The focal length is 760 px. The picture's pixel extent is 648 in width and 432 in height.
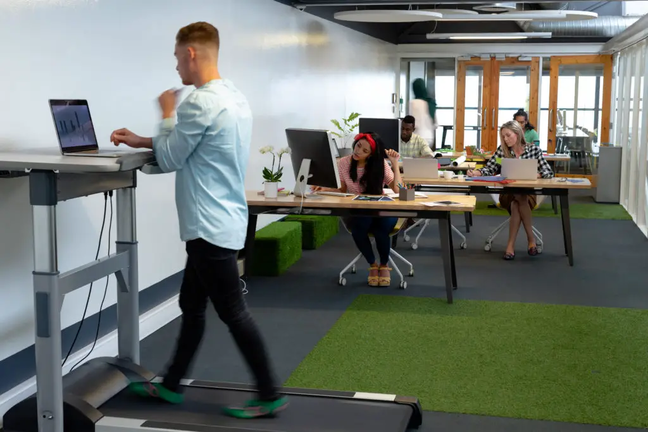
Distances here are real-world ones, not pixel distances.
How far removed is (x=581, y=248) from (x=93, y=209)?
231 inches

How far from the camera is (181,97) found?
591cm

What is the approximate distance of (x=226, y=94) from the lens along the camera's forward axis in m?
3.21

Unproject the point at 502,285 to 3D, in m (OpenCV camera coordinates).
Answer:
(1.59, 0.62, 6.77)

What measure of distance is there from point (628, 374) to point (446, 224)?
1.88 m

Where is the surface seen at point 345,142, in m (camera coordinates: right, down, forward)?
(0.33, -1.09, 11.37)

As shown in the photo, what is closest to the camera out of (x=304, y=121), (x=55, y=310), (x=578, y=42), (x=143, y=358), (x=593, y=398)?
(x=55, y=310)

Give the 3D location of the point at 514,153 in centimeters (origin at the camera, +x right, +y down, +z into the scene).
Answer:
(197, -65, 790)

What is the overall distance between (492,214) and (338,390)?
7.89 meters

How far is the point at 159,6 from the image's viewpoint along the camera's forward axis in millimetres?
5438

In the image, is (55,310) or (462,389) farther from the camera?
(462,389)

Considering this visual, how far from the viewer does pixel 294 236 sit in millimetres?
7562

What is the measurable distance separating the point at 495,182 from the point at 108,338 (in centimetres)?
415

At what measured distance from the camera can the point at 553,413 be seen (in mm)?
3869

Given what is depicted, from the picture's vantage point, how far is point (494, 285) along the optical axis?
677 centimetres

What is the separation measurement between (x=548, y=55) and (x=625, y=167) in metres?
4.80

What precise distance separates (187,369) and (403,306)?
2719mm

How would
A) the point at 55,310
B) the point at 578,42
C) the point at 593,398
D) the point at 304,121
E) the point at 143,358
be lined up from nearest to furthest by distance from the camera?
the point at 55,310
the point at 593,398
the point at 143,358
the point at 304,121
the point at 578,42

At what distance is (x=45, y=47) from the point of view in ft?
13.2

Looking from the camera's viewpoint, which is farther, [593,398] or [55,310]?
[593,398]

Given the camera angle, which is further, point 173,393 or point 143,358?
point 143,358

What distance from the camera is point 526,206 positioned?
26.6 ft

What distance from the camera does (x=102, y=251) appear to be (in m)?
4.72
